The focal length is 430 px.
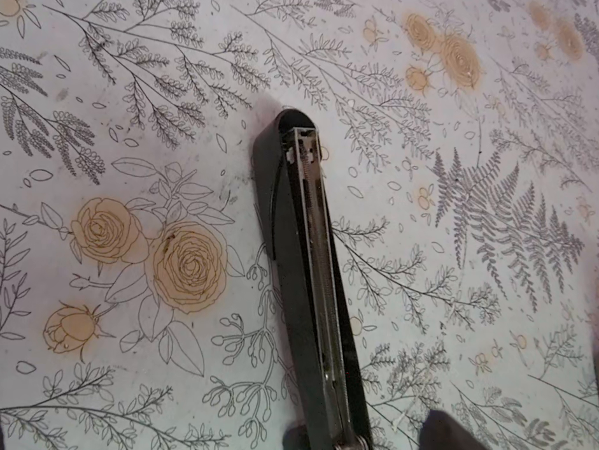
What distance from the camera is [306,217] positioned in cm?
20.2

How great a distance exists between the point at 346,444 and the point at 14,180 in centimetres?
17.3

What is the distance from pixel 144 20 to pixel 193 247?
112 millimetres

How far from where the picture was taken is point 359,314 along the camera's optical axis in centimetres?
24.6

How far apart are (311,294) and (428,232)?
0.119m

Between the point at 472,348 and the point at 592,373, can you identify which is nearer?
the point at 472,348

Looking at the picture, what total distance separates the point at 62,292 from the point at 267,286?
0.097m

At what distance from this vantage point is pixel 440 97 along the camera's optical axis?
1.063ft

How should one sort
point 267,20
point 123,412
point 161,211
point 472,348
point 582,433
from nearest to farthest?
point 123,412 → point 161,211 → point 267,20 → point 472,348 → point 582,433

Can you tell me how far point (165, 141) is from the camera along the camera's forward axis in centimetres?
19.7

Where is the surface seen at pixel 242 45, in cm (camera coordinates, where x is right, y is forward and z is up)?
(-3.3, 23.4, 9.5)

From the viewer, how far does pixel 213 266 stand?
0.201 meters

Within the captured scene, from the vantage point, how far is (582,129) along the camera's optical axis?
0.427 m

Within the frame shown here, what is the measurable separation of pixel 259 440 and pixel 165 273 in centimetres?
8.1

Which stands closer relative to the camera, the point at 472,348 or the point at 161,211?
the point at 161,211

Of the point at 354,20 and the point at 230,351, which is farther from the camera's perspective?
the point at 354,20

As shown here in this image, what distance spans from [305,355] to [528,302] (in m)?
0.198

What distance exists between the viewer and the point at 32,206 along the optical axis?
158 millimetres

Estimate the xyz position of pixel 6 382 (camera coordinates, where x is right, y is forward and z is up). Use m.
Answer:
(-0.108, 0.144, -0.055)

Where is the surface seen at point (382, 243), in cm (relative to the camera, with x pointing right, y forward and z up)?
(4.5, 26.5, -0.9)

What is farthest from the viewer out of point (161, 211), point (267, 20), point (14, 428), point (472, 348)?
point (472, 348)

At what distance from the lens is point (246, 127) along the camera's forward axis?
0.225 metres

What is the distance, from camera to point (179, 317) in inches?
7.35
